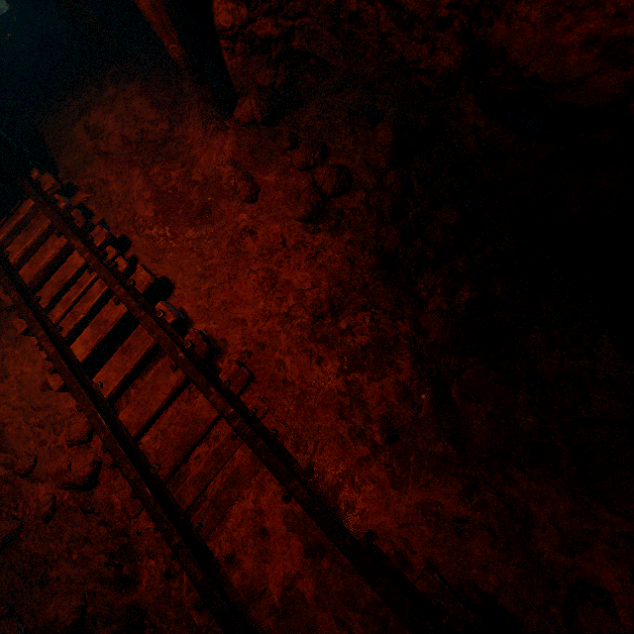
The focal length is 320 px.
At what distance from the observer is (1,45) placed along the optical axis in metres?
5.64

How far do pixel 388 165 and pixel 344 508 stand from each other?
2.22 metres

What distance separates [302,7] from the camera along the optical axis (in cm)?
227

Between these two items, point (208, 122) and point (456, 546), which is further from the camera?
point (208, 122)

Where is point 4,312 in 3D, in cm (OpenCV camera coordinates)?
(-340, -5, 345)

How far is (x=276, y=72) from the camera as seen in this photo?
2.70 meters

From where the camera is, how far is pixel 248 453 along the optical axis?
6.39 feet

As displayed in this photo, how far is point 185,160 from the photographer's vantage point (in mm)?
3193

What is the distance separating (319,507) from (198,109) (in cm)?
374

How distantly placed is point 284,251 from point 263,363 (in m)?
0.91

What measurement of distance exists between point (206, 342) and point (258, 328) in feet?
1.24

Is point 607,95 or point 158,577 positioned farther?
point 158,577

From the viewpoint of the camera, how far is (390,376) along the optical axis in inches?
75.3

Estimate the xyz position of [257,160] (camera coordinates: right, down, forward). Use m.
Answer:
(-0.53, -1.39, 2.83)

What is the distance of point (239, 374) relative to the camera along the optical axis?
211 cm

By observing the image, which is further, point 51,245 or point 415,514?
point 51,245

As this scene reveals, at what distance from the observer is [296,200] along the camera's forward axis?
101 inches

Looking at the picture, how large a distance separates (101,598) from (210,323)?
1902 millimetres

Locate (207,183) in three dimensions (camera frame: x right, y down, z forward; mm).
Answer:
(-1026, -1249, 2973)

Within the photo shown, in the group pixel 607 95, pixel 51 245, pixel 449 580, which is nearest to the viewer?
pixel 607 95

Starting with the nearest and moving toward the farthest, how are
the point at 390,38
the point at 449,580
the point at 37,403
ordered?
the point at 449,580 → the point at 390,38 → the point at 37,403

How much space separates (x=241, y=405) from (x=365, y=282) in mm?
1175

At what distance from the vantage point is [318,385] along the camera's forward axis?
1982 mm
